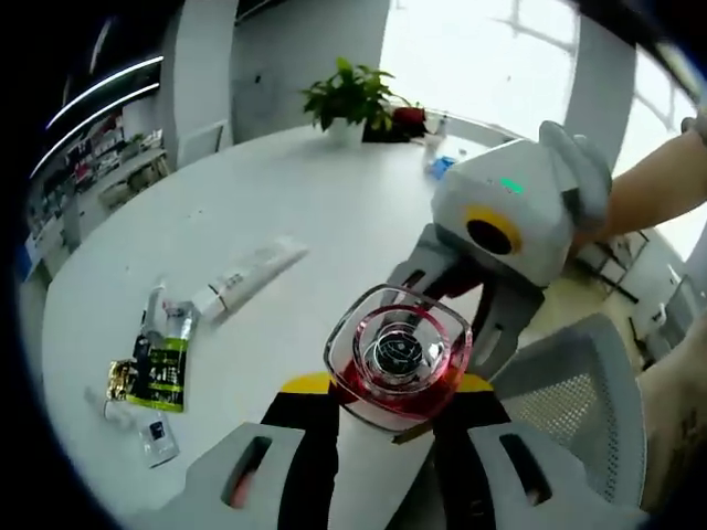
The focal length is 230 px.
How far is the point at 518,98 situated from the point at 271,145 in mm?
1960

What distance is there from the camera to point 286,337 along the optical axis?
0.244 meters

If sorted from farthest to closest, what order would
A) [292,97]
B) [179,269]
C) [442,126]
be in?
[292,97]
[442,126]
[179,269]

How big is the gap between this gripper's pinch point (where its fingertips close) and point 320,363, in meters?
0.126

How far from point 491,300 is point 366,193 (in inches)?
17.45

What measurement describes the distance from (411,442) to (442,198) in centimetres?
20.5

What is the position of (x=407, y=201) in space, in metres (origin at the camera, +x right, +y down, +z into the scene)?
(0.068, -0.158, 0.504)

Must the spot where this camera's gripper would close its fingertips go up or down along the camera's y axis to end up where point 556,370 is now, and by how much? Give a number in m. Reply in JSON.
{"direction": "down", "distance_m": 0.032}

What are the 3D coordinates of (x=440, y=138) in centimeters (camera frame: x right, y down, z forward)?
(26.4, -55.6, 83.5)

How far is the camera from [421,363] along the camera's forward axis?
0.084 m

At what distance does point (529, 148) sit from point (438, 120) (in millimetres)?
1519

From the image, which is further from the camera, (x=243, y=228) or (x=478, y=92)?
(x=478, y=92)

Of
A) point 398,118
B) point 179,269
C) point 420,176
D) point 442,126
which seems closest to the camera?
point 179,269

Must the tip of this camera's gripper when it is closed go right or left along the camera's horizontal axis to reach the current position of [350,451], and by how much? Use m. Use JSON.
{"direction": "left", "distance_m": 0.021}

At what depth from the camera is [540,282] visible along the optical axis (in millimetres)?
97

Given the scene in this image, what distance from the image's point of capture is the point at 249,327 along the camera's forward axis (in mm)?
245

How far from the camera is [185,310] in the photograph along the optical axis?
0.240 meters

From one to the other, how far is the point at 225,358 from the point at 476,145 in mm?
1703

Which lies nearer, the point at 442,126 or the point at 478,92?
the point at 442,126

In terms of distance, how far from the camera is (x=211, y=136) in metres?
0.841

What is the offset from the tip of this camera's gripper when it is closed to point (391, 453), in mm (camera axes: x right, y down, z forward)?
(16, 114, 42)

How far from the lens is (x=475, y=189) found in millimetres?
85

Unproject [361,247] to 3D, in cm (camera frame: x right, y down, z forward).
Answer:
(-2.3, -3.9, 37.0)

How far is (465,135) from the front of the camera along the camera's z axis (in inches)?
66.25

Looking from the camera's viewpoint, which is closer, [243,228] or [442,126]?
[243,228]

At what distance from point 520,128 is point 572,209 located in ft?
7.201

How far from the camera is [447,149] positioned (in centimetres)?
100.3
